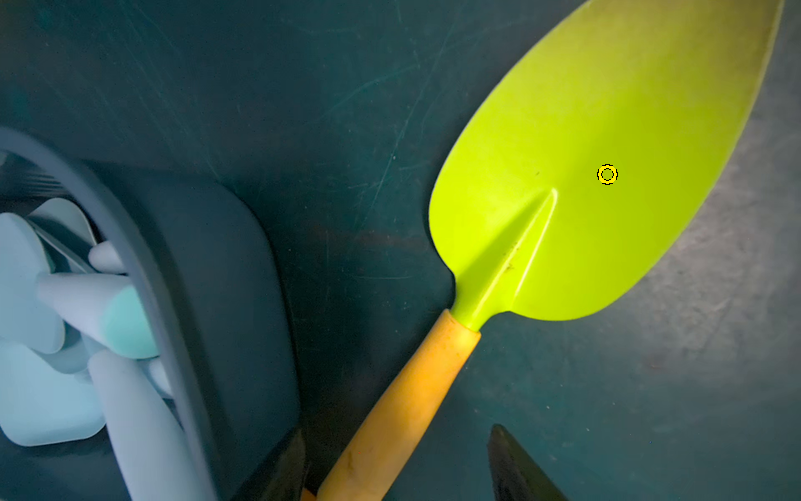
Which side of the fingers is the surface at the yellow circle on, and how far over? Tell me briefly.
Just about 7.0 centimetres right.
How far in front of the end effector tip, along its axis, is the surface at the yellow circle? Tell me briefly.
Around 3.2 centimetres forward.
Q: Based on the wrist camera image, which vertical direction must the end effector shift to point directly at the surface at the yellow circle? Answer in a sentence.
Head up to aim at the surface at the yellow circle.
